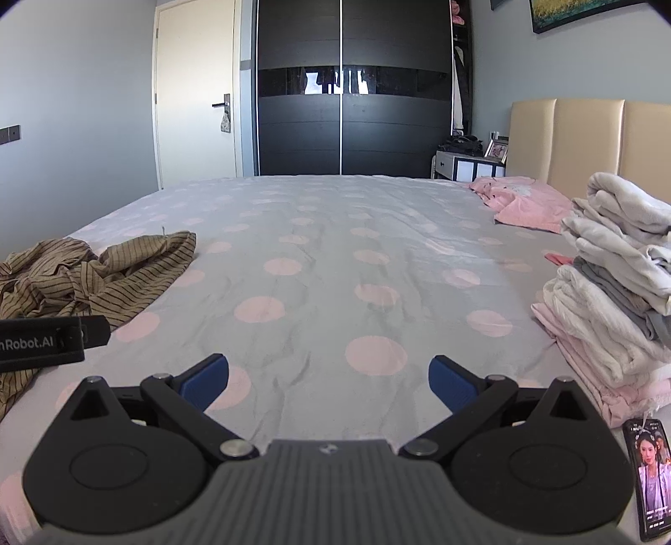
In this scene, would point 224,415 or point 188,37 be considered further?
point 188,37

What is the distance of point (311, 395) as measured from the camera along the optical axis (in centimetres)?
29.0

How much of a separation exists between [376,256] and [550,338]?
351mm

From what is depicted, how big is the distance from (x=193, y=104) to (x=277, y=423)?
2649 mm

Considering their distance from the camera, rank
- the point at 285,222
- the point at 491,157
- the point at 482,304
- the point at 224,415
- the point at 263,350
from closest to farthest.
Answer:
the point at 224,415 → the point at 263,350 → the point at 482,304 → the point at 285,222 → the point at 491,157

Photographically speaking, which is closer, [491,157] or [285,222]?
[285,222]

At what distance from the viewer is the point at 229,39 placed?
180.6cm

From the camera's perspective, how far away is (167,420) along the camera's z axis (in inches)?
2.51

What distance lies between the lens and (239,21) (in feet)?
5.673

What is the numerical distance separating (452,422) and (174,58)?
295.4 cm

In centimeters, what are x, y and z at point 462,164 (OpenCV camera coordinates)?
(72.9, -66.8, 156.3)

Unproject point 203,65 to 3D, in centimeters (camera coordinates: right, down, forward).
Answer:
(-103.5, -175.5, 191.2)

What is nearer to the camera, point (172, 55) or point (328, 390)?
point (328, 390)

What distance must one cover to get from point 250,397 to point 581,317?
397 mm

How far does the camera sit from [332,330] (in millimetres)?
385

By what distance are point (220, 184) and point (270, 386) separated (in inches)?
49.82

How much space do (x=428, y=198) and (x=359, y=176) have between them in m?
0.495

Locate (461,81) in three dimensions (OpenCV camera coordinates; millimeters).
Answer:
(1007, -1576, 1923)

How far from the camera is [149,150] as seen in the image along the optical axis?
2184 millimetres

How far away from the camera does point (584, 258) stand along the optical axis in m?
0.296

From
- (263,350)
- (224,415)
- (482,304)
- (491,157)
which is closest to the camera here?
(224,415)

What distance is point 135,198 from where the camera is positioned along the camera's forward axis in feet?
6.930

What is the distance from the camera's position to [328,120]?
2178mm
